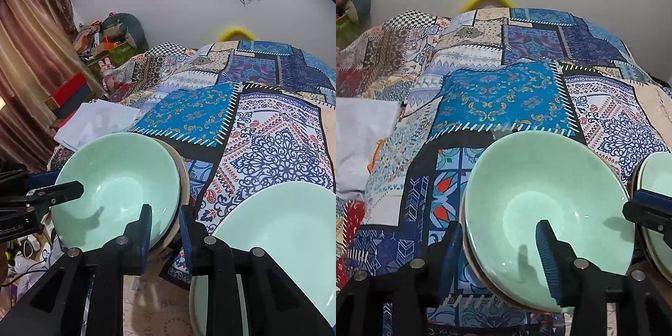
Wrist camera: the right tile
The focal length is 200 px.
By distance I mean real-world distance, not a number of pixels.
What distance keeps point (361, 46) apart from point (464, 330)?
0.917 m

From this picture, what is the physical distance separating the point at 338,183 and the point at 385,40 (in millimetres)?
607

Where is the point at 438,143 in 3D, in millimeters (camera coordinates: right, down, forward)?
(-82, -31, 237)

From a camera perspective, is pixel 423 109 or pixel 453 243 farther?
pixel 423 109

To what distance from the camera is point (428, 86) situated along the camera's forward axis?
414 millimetres

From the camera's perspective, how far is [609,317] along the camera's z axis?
13.5 cm

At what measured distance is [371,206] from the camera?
20.1 centimetres

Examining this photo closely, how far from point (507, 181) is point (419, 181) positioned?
0.110 m

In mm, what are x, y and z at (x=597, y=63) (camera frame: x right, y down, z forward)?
(281, -318, 490)

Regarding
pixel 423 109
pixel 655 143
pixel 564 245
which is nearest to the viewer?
pixel 564 245

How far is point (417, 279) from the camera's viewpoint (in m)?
0.064

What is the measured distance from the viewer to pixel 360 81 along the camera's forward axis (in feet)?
1.755

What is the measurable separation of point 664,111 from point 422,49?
80.6 cm

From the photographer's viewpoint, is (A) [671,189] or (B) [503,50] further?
(B) [503,50]

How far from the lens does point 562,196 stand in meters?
0.180

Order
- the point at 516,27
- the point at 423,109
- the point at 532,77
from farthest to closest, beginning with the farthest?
the point at 516,27, the point at 423,109, the point at 532,77

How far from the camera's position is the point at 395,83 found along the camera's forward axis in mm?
520

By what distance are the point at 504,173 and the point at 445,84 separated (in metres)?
0.344

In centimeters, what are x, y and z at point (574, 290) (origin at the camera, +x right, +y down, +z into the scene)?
(2.8, 4.7, 6.2)

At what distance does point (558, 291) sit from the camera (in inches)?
2.63

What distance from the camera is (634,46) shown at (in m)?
1.317

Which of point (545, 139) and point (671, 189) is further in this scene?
point (671, 189)

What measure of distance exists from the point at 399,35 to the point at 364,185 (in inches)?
25.06
